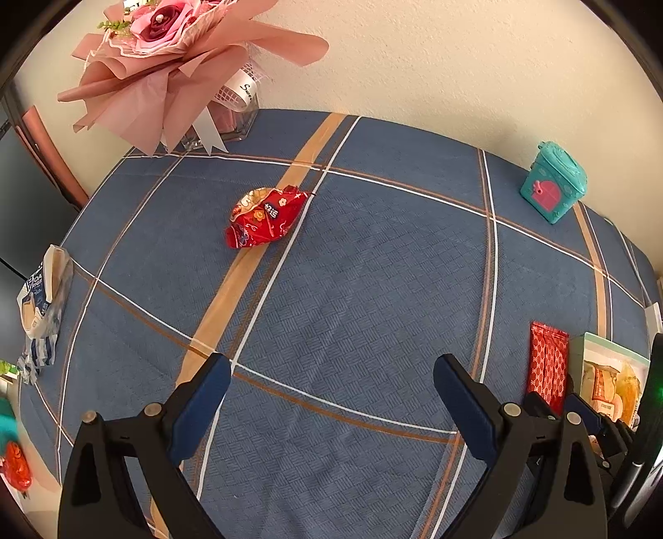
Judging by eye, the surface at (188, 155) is 308 millimeters from the camera.
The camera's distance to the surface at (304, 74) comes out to 288 millimeters.
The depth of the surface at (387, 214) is 241 millimeters.
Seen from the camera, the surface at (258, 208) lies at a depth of 200 millimeters.
